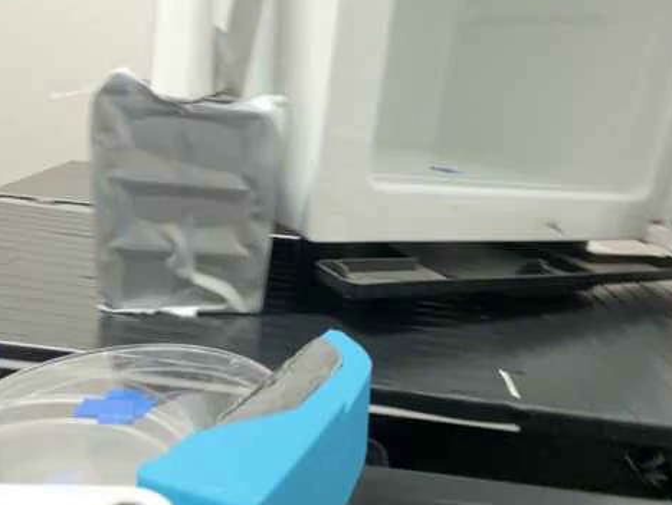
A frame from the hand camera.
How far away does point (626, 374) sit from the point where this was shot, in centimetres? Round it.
33
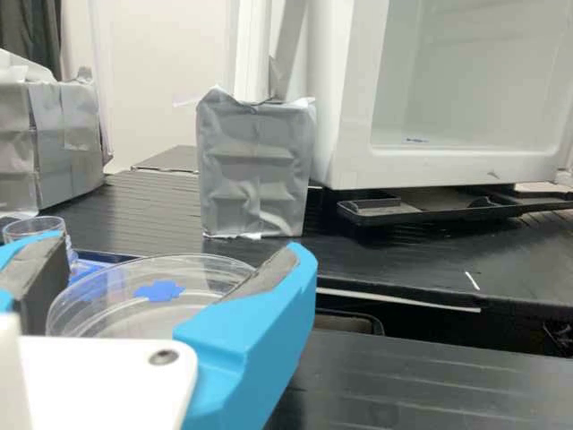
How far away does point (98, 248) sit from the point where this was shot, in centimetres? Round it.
31
